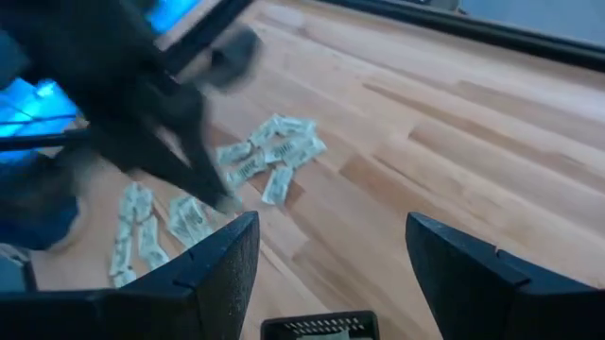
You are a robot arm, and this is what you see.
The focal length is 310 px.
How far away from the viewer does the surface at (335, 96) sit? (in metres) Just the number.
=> 0.481
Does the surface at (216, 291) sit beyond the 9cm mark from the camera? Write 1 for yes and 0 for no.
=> 0
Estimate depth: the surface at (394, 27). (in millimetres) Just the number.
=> 509
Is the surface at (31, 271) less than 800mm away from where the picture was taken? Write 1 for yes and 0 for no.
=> 1
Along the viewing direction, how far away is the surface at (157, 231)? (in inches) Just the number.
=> 18.6
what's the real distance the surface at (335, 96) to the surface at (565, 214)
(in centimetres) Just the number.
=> 32.1
